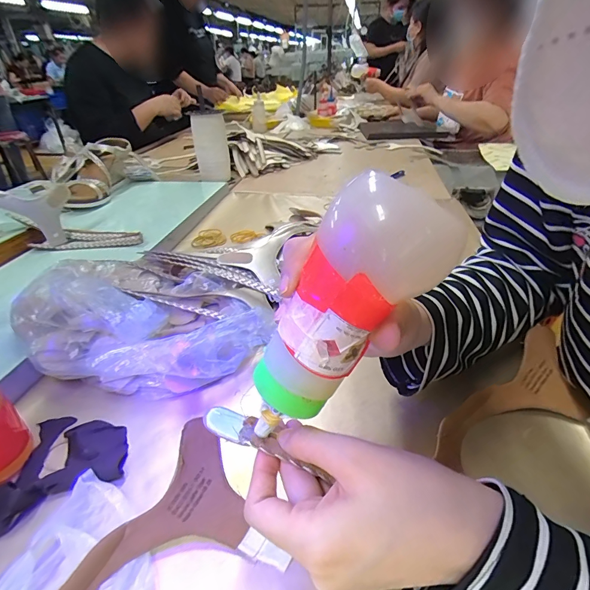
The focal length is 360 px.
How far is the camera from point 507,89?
116.0cm

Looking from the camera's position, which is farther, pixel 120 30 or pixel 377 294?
pixel 120 30

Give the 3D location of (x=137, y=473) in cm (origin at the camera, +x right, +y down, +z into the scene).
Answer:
(-12.4, 14.1, 28.2)

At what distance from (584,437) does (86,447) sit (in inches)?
16.12

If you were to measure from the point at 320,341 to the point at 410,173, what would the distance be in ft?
2.922

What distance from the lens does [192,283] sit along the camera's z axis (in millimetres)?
428

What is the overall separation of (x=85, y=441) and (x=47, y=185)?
0.769 m

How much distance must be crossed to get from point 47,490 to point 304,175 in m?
0.873

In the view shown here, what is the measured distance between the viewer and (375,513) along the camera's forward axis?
0.162 metres

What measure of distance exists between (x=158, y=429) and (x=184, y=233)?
0.413 meters

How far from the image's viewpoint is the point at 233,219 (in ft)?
2.335

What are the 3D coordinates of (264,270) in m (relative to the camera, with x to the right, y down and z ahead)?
(-0.041, -0.032, 0.471)

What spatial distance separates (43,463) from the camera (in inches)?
11.50

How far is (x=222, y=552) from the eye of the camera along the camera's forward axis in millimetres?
236

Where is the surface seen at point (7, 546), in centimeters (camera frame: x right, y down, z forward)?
(-19.5, 17.0, 24.2)

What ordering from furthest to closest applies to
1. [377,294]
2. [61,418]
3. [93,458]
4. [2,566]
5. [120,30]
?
1. [120,30]
2. [61,418]
3. [93,458]
4. [2,566]
5. [377,294]

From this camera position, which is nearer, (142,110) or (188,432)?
(188,432)

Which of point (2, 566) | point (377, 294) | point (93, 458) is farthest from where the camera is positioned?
point (93, 458)

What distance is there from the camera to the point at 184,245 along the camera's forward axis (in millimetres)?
606

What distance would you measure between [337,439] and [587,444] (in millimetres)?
242

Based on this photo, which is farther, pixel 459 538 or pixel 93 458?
pixel 93 458

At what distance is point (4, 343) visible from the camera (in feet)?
1.260

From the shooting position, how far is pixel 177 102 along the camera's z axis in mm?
1362
